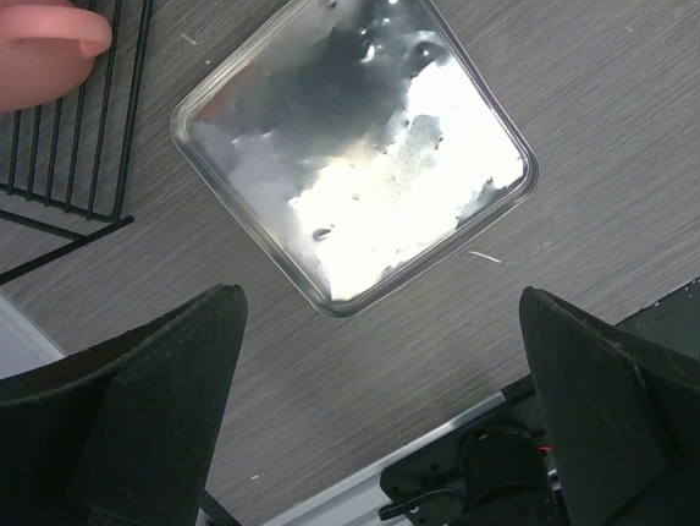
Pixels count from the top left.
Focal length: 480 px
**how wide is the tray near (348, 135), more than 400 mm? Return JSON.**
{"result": false}

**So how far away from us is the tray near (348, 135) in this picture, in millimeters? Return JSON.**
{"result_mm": 316}

